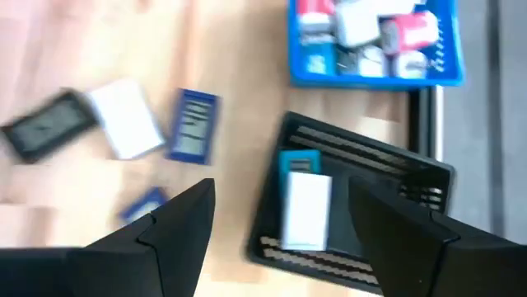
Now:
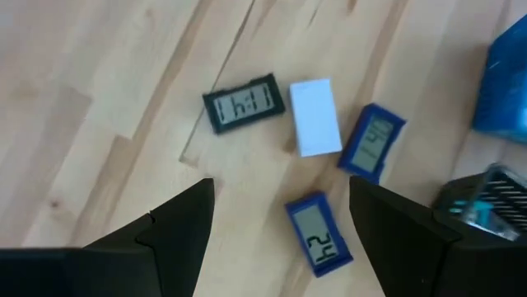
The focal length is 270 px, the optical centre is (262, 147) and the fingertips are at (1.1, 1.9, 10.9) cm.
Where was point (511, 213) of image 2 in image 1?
[335, 152]
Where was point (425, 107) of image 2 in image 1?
[241, 79]
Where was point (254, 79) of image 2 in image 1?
[56, 98]
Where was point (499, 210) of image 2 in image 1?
[326, 151]
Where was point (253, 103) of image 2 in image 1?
[61, 122]
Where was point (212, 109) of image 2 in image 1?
[15, 139]
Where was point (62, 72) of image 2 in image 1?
out of view
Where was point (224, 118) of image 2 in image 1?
[33, 144]
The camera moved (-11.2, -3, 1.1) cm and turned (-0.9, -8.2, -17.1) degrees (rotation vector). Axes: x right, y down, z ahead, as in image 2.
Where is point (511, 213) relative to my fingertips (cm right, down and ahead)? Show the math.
Same point in image 1: (335, 152)
Lens distortion: small
Corrected for the turn = (335, 152) rotated by (0.9, 8.2, 17.1) degrees = (373, 176)
Shift in x = 373 − 511 = -138 px
Pixels from centre = 373 − 262 = 111 px
Depth = (focal length × move right − pixels from centre × move ahead) / shift = (270 × (-11.2) − 111 × 1.1) / (-138) = (-3024 − 122.1) / (-138) = -3146.1 / (-138) = 22.8 cm
Right of the camera ≈ 21.4 cm
Down from the camera ≈ 5.6 cm
From the fingertips = (right, down, depth) − fingertips = (21.4, 5.6, 22.8) − (1.1, 1.9, 10.9) = (20.3, 3.7, 11.9) cm
Between the fingers? no
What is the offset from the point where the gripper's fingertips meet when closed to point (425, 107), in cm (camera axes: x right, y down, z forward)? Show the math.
Same point in image 1: (241, 79)
Lens distortion: small
Corrected for the turn = (241, 79) rotated by (0.9, 8.2, 17.1) degrees = (301, 77)
Shift in x = 301 − 425 = -124 px
Pixels from centre = 301 − 262 = 39 px
Depth = (focal length × move right − pixels from centre × move ahead) / shift = (270 × (-11.2) − 39 × 1.1) / (-124) = (-3024 − 42.9) / (-124) = -3066.9 / (-124) = 24.7 cm
Right of the camera ≈ 15.1 cm
Down from the camera ≈ -3.7 cm
From the fingertips = (right, down, depth) − fingertips = (15.1, -3.7, 24.7) − (1.1, 1.9, 10.9) = (14.0, -5.6, 13.8) cm
Between the fingers? no
